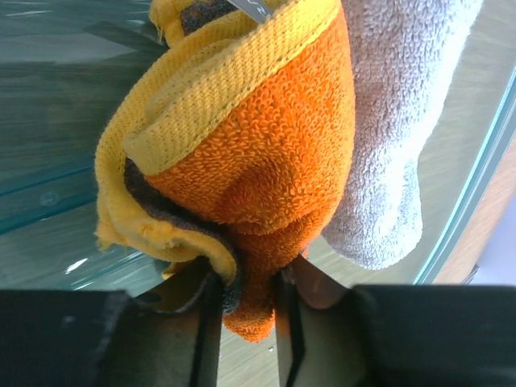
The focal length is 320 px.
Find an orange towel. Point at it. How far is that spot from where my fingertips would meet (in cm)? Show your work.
Where the fingertips would meet: at (251, 234), depth ≈ 14.9 cm
Orange towel: at (237, 125), depth ≈ 7.3 cm
Ahead = object depth - fingertip depth = 7.3 - 14.9 = -7.6 cm
Right of the fingertips ≈ -0.2 cm
Down from the fingertips ≈ -3.4 cm
Total distance = sqrt(ahead^2 + right^2 + down^2) = sqrt((-7.6)^2 + (-0.2)^2 + (-3.4)^2) = 8.3 cm
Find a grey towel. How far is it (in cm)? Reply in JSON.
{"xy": [407, 42], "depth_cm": 9.5}
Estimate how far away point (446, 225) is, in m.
0.480
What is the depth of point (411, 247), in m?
0.152
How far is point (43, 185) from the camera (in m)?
0.104
